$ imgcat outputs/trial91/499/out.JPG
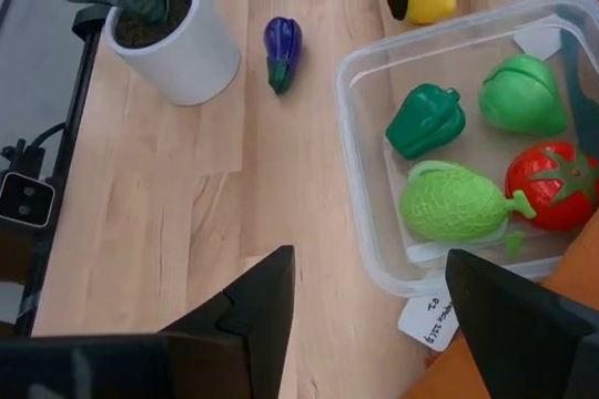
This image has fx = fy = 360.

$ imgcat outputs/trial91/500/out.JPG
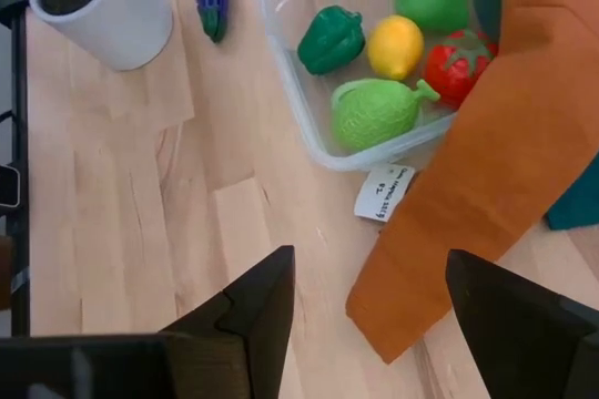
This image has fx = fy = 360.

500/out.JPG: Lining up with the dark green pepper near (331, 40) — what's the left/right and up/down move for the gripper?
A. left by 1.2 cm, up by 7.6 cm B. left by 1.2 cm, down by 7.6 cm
A.
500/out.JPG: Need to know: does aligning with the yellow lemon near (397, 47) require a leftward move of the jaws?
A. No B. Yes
A.
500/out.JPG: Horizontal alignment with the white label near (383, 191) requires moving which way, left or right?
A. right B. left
A.
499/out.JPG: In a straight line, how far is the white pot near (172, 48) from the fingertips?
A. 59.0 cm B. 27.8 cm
B.
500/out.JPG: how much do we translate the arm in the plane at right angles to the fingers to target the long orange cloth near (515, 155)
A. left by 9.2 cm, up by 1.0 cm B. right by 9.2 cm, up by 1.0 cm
B.
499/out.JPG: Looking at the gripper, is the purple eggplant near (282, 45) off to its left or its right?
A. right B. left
B.
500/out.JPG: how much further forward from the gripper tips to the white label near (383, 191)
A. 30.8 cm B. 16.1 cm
B.
